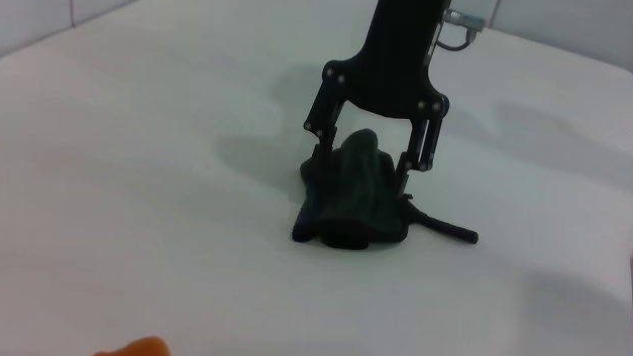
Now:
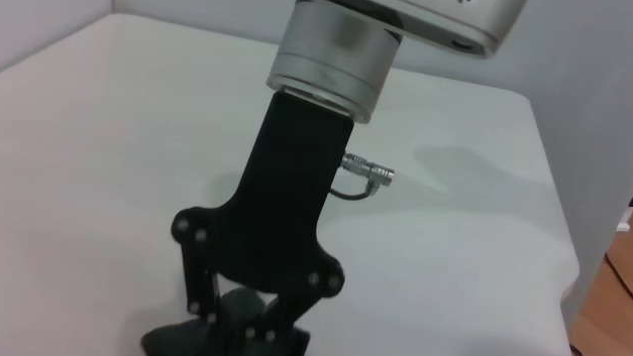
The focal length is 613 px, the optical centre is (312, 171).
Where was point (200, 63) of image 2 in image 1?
[316, 8]
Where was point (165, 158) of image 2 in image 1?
[277, 85]
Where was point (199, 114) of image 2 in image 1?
[310, 52]
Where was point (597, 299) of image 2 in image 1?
out of view
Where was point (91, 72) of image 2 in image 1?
[219, 6]
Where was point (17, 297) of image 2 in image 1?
[150, 174]
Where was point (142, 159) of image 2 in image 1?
[258, 84]
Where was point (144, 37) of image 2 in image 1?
out of view
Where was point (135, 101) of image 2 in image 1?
[256, 35]
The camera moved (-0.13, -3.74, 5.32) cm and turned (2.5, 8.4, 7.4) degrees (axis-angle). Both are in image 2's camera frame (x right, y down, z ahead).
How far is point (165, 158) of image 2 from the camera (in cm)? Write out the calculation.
Same point in image 1: (277, 85)
Lens distortion: small
Without the rotation = (277, 85) rotated by (-2.5, -8.4, -7.4) degrees = (177, 122)
Shift in y = 122 - 158 = -36 px
Pixels from centre = 122 - 171 = -49 px
Depth = (focal length * move down - pixels from centre * move ahead) / shift = (613 * (-3.74) - (-49) * 5.32) / (-36) = (-2292.62 - (-260.68)) / (-36) = -2031.94 / (-36) = 56.4 cm
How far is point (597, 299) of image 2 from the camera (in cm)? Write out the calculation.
Same point in image 1: out of view, so can't triangulate
Depth by eye: about 183.0 cm
